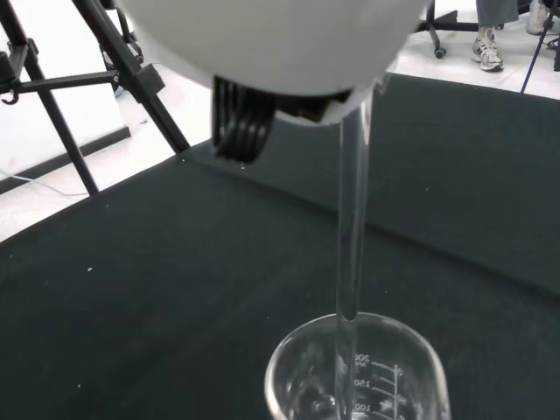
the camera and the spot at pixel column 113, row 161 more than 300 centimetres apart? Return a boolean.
false
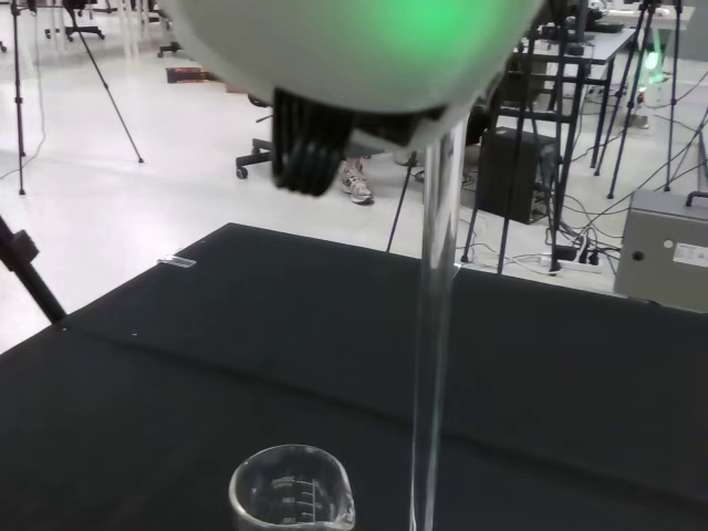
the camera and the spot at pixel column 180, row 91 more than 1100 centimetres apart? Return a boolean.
false
